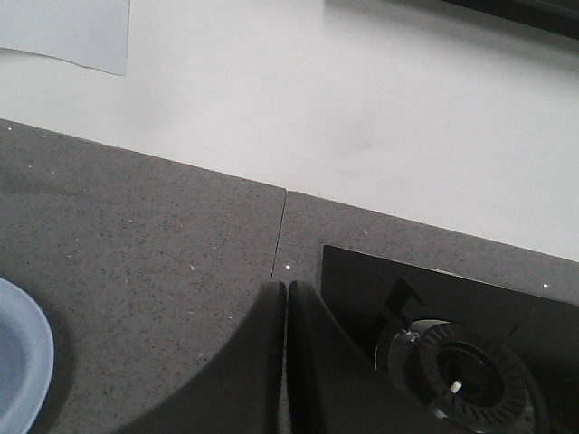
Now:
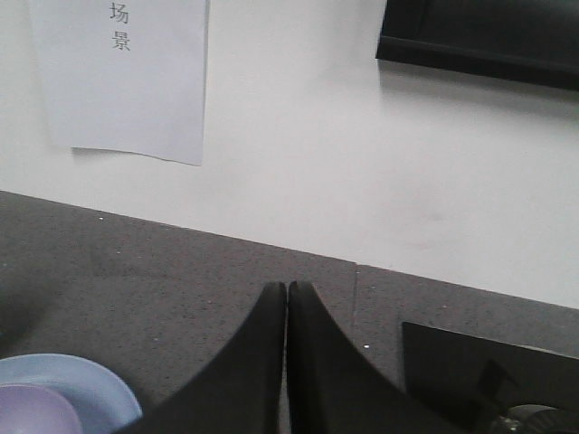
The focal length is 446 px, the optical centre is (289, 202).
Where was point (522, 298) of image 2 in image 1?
[436, 227]
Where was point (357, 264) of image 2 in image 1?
[287, 190]
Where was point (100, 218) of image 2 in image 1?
[9, 128]
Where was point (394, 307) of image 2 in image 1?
[318, 232]
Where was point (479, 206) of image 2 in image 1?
[406, 137]
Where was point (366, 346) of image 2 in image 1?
[288, 267]
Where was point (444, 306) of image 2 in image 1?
[365, 232]
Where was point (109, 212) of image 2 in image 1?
[19, 122]
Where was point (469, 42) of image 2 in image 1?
out of view
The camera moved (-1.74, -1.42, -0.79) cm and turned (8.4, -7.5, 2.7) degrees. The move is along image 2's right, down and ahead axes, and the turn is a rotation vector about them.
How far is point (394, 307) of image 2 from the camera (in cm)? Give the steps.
Same point in image 1: (318, 232)
Lens distortion: small
Corrected for the turn = (318, 232) rotated by (-8.4, 7.5, -2.7) degrees = (382, 297)
Parallax in x = 382 − 394 = -12 px
Pixels from centre = 382 − 289 = 93 px
Depth = (focal length × move right − pixels from centre × move ahead) ÷ parallax = (446 × (-1.74) − 93 × (-0.79)) ÷ (-12) = (-776.04 − (-73.47)) ÷ (-12) = -702.57 ÷ (-12) = 58.5 cm
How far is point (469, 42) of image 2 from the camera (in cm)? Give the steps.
Same point in image 1: out of view, so can't triangulate
Depth by eye ≈ 43.8 cm
